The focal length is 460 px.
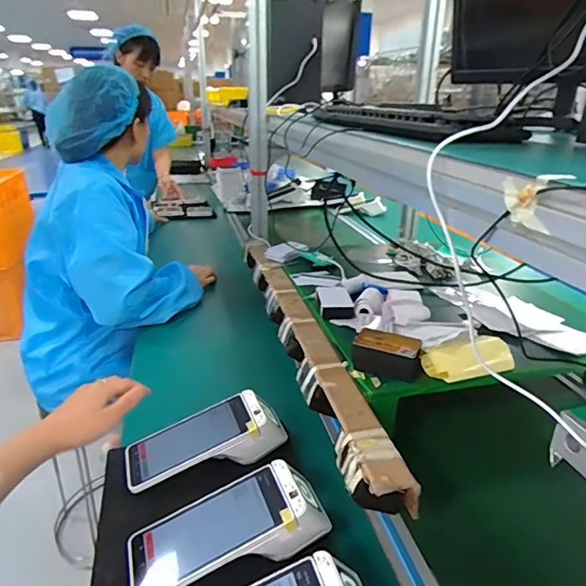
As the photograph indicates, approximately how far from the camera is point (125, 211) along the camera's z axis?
1007 millimetres

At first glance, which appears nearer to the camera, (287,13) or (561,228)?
(561,228)

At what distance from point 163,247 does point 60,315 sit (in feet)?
2.556

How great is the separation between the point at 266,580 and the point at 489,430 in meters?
0.465

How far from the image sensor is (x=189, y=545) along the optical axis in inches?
18.48

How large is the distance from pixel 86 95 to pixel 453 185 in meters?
0.759

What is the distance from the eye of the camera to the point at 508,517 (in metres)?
0.690

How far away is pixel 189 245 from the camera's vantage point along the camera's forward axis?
1.796 m

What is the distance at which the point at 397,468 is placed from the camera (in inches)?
18.97

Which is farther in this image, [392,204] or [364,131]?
[392,204]

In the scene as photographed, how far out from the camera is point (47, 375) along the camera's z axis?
1008 millimetres

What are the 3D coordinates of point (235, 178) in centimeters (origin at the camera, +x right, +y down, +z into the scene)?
(-24.3, -48.5, 192.6)

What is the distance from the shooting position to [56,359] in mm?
1001

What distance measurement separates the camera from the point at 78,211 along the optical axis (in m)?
0.912

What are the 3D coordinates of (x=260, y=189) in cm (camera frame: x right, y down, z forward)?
(-7.9, -25.4, 111.9)

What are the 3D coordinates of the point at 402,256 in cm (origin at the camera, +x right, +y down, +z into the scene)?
(25.3, -8.5, 104.7)

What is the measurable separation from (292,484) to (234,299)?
27.51 inches

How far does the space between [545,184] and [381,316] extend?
477 mm

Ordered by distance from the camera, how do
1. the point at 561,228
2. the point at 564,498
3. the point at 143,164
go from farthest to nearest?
the point at 143,164 > the point at 564,498 > the point at 561,228

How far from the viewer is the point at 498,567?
2.215ft

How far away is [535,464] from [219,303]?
0.762m

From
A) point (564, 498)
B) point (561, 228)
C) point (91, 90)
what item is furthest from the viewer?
point (91, 90)

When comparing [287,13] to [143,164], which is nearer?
[287,13]
